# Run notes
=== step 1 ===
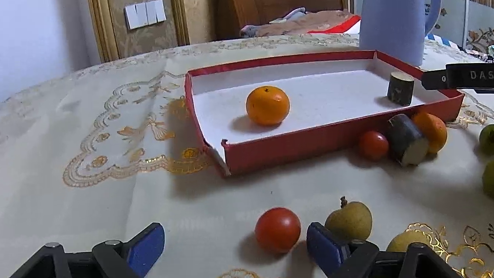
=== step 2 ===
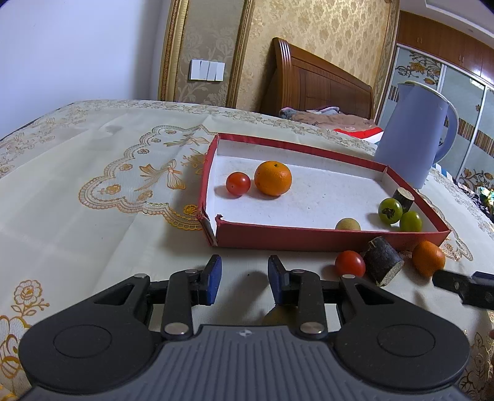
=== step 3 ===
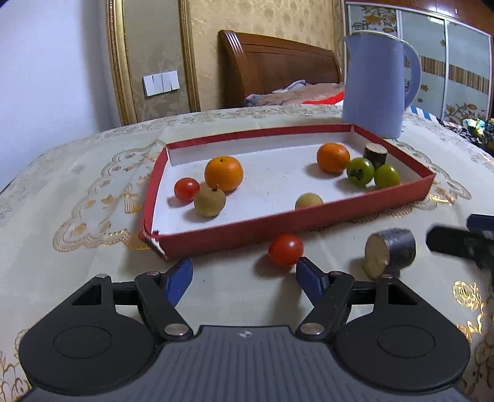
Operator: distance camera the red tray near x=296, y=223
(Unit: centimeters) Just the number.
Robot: 18.2
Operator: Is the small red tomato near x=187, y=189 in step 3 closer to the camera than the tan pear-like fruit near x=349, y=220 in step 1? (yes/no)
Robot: no
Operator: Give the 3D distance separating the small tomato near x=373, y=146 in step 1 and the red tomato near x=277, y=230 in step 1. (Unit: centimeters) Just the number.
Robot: 12.3
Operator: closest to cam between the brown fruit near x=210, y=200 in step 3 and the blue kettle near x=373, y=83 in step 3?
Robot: brown fruit
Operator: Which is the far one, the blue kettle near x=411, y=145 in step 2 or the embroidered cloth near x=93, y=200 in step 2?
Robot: blue kettle
